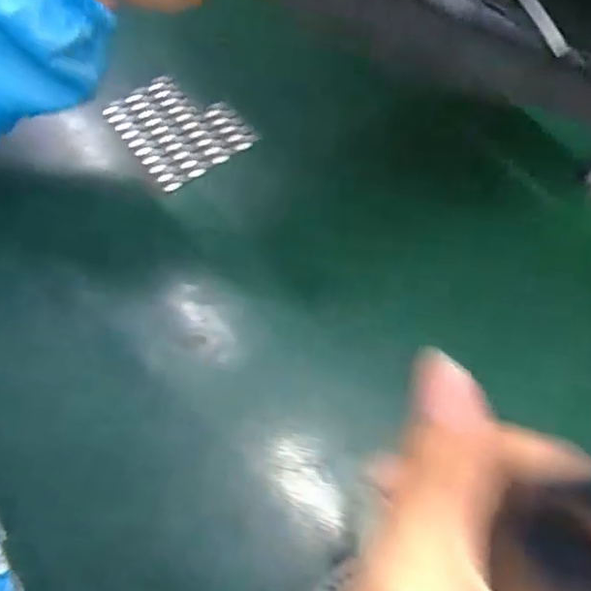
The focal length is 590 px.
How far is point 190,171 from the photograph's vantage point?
1.351 feet

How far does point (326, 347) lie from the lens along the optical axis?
0.404 metres

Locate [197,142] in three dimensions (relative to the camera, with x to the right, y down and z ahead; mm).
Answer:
(-71, -110, 421)

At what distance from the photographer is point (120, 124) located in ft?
1.419

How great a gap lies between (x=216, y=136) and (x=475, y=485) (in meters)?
0.339

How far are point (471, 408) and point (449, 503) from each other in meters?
0.024

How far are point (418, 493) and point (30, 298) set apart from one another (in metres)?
0.311

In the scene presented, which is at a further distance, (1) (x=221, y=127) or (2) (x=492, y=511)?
(1) (x=221, y=127)

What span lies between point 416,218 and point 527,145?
0.301ft

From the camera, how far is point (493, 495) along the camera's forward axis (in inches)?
5.61

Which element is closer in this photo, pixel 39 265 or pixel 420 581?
pixel 420 581

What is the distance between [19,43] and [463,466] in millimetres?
287

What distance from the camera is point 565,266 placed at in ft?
1.313

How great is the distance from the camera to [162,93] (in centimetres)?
44.2

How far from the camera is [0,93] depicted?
327 mm

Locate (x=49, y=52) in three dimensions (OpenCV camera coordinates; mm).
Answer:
(-124, -123, 293)

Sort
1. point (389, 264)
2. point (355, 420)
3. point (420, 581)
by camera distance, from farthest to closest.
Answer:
point (389, 264)
point (355, 420)
point (420, 581)

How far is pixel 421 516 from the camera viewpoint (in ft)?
0.477

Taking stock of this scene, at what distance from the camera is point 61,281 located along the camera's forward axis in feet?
1.264

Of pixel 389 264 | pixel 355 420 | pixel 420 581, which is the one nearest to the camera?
pixel 420 581

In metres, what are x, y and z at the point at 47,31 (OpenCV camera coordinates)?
(-0.121, -0.129, 0.282)

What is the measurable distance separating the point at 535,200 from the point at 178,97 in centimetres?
26.8

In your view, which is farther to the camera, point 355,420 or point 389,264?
point 389,264
